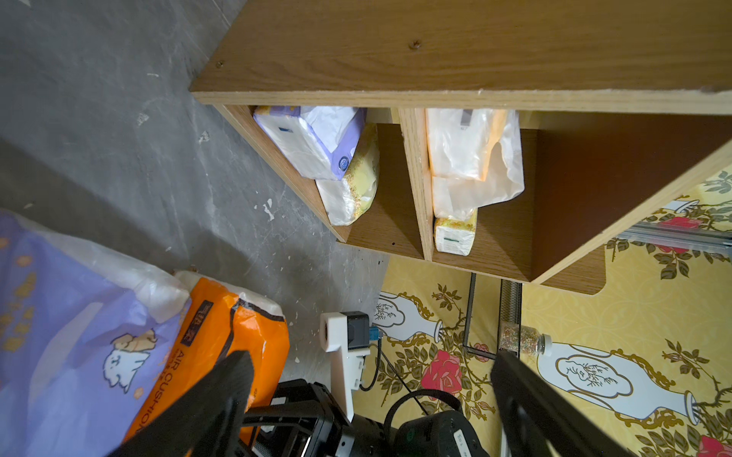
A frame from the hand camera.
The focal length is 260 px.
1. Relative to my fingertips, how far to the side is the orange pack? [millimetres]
left 94
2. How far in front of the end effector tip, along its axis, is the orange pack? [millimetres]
67
